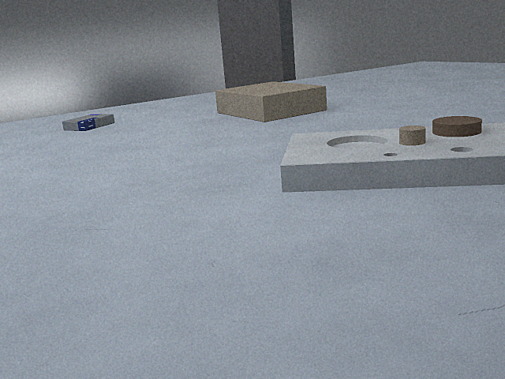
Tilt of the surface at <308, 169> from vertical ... 0 degrees
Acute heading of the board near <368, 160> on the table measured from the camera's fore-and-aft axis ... 80 degrees
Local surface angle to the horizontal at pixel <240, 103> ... 90 degrees
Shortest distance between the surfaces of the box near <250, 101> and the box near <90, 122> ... 13.1 centimetres
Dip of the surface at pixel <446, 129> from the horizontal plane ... 90 degrees
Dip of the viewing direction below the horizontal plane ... 17 degrees
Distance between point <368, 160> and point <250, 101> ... 30.5 centimetres
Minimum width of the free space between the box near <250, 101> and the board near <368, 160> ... 16.8 centimetres
